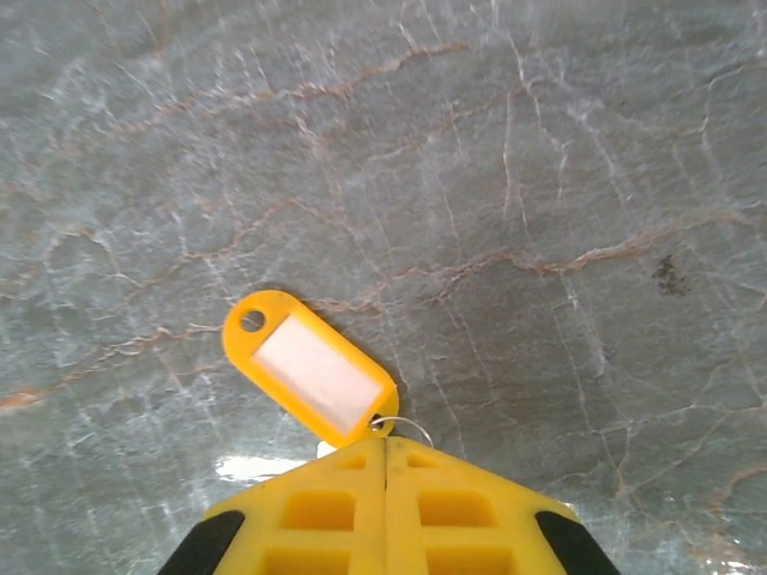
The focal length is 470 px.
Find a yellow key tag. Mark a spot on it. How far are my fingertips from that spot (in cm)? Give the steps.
Where the fingertips would meet: pixel (390, 459), depth ~ 9.3 cm
Yellow key tag: pixel (283, 347), depth ~ 12.1 cm
Forward = object depth - fingertip depth = 12.1 - 9.3 = 2.8 cm
Right of the fingertips ~ -2.7 cm
Down from the fingertips ~ -1.9 cm
Total distance = sqrt(forward**2 + right**2 + down**2) = sqrt(2.8**2 + (-2.7)**2 + (-1.9)**2) = 4.3 cm
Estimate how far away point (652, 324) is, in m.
0.102
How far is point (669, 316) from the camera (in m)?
0.101
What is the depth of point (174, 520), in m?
0.133
